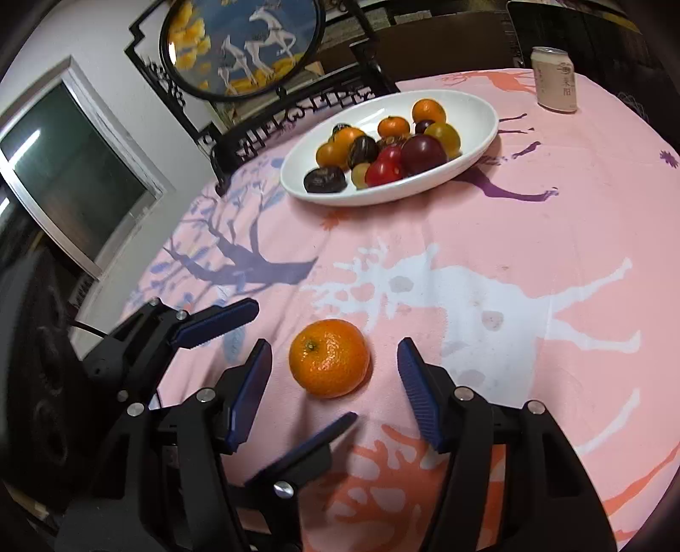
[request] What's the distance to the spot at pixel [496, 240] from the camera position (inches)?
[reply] 6.1in.
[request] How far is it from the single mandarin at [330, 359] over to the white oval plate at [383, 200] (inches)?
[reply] 5.2in.
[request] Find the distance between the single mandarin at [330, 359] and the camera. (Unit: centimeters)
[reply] 12.8cm.
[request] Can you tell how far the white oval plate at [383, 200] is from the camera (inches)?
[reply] 7.8in.
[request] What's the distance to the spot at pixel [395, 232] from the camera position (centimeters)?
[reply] 19.9cm.
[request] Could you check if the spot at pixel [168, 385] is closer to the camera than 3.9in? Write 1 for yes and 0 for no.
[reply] 0
